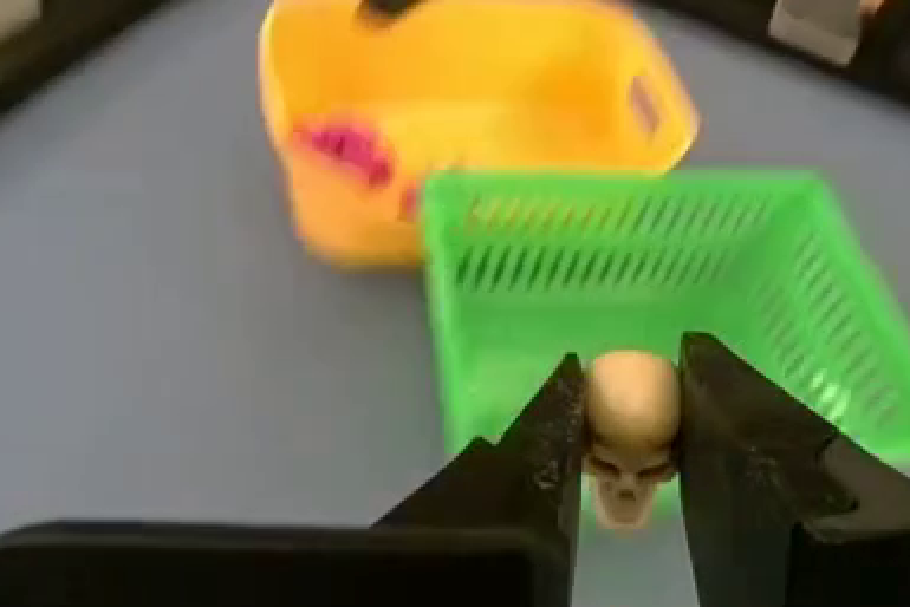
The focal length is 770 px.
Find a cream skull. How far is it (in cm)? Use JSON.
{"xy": [632, 397], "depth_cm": 9.6}
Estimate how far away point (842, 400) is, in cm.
26.4
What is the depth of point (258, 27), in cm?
36.5
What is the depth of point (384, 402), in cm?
25.3
